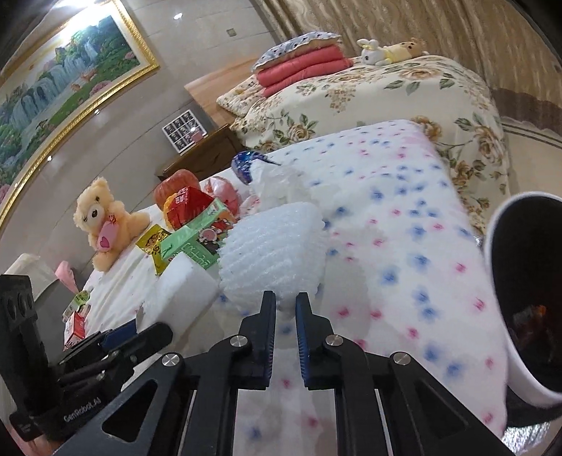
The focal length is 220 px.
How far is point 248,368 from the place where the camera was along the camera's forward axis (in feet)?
0.207

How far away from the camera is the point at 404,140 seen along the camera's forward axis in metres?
0.234

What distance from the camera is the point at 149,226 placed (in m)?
0.481

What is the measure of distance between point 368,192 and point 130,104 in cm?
172.1

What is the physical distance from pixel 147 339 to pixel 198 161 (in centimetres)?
129.5

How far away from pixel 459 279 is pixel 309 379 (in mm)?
109

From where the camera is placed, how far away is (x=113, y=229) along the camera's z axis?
0.414m

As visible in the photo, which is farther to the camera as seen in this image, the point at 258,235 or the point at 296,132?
the point at 296,132

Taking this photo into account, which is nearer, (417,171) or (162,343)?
(162,343)

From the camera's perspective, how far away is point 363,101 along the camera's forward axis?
0.714 metres

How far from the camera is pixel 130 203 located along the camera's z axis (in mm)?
1323

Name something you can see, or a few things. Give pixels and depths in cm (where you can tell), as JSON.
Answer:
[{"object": "white netted foam fruit sleeve", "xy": [274, 253], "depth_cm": 11.4}, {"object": "white-rimmed black waste bin", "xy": [528, 300]}]

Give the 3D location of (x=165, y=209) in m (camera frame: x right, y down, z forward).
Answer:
(-0.161, -0.027, 0.280)

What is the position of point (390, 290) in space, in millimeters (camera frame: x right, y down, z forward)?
(68, 38, 123)

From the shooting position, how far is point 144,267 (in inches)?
12.57

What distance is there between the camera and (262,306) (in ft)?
0.326

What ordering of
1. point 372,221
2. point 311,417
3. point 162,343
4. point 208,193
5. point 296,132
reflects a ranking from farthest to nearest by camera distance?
point 296,132, point 208,193, point 372,221, point 162,343, point 311,417

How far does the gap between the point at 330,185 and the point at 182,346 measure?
0.209 m
